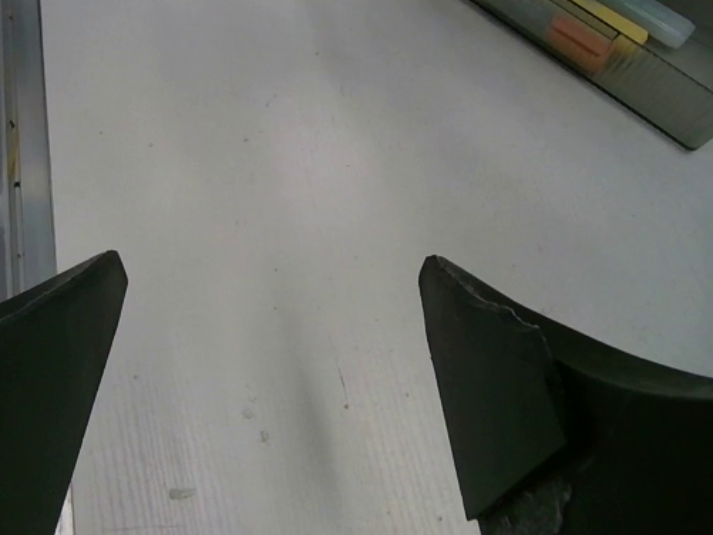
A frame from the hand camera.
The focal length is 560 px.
**What's the distance to the metal rail @ (10, 73) from the camera position?**
Approximately 42.6 cm.

**Before grasping the metal rail @ (10, 73), does the gripper need to go left? Reply YES or NO.**
YES.

